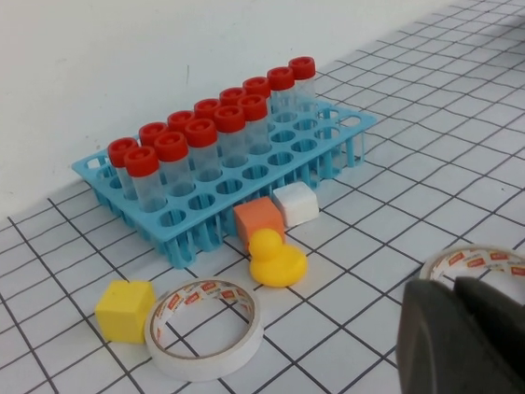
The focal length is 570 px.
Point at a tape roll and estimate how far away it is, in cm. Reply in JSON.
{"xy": [206, 368], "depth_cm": 39.2}
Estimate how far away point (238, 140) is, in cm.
54.2
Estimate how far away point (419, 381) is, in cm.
10.2
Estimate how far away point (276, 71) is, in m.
0.602
